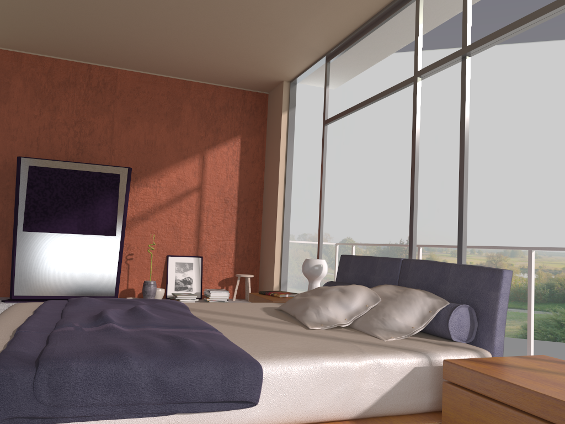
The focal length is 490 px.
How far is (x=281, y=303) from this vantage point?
3.68 meters

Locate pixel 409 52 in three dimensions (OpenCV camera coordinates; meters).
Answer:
(5.93, -7.45, 22.83)

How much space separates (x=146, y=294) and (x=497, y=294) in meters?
4.36

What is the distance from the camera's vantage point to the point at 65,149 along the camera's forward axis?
5.92 meters

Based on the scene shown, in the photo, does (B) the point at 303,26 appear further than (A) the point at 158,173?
No

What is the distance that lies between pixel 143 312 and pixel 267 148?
451 cm

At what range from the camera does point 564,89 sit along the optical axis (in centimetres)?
2067

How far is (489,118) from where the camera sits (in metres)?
21.5

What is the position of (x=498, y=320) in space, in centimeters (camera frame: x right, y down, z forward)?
(104, 52, 236)

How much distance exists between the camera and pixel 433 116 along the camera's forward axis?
22.2 meters

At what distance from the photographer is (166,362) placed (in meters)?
1.69

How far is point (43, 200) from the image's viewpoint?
5423mm

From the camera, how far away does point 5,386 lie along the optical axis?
150 cm

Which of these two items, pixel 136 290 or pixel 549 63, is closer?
pixel 136 290

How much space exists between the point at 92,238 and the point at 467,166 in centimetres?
413

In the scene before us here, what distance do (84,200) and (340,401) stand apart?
450 cm

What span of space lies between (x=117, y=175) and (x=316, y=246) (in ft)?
59.6

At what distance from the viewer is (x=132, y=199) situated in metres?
6.17

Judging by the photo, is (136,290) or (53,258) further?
(136,290)

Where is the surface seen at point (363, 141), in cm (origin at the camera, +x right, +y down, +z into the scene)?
(385, -336, 2316)

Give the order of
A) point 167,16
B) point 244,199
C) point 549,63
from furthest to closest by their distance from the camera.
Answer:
point 549,63, point 244,199, point 167,16

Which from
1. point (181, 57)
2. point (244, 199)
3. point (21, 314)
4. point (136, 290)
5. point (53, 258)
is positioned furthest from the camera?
point (244, 199)

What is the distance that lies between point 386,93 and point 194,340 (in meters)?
3.07
